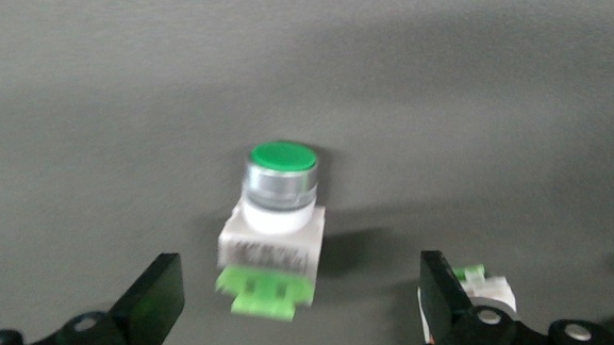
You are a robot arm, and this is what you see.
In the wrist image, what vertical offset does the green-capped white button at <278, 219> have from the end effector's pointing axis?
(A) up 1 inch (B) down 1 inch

(A) up 1 inch

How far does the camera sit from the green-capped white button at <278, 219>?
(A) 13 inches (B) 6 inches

(B) 6 inches

